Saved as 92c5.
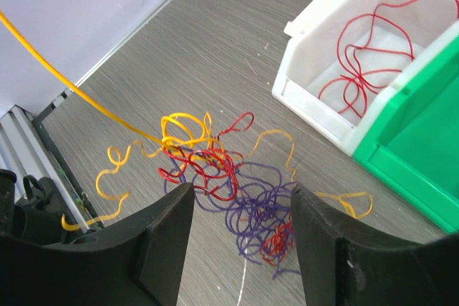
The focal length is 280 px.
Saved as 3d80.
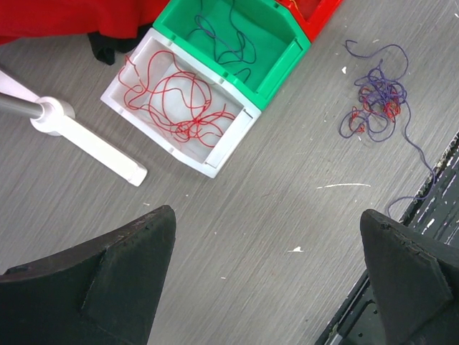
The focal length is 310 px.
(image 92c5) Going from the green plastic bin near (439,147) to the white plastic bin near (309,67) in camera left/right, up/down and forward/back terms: 0.120 m left, 0.096 m up and 0.049 m forward.
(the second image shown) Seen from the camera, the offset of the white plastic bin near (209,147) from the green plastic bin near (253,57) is 0.067 m left, 0.139 m down and 0.001 m back.
